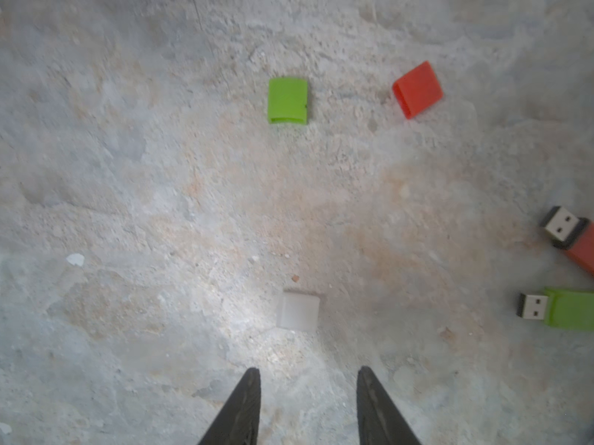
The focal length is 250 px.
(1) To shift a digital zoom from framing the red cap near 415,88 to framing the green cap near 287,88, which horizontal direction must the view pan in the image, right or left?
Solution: left
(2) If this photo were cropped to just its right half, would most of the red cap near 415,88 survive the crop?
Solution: yes
